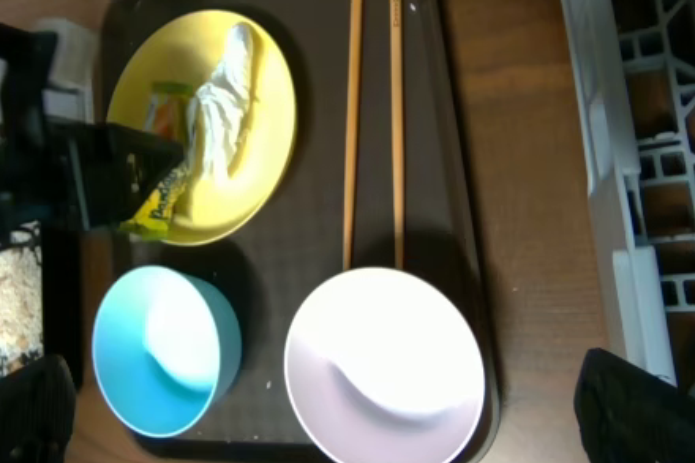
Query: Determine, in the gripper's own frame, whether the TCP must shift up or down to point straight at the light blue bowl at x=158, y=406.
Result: Down.
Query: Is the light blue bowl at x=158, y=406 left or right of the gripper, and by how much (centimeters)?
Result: 12.0 centimeters left.
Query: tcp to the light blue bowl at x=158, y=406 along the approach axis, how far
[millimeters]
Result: About 219 millimeters.
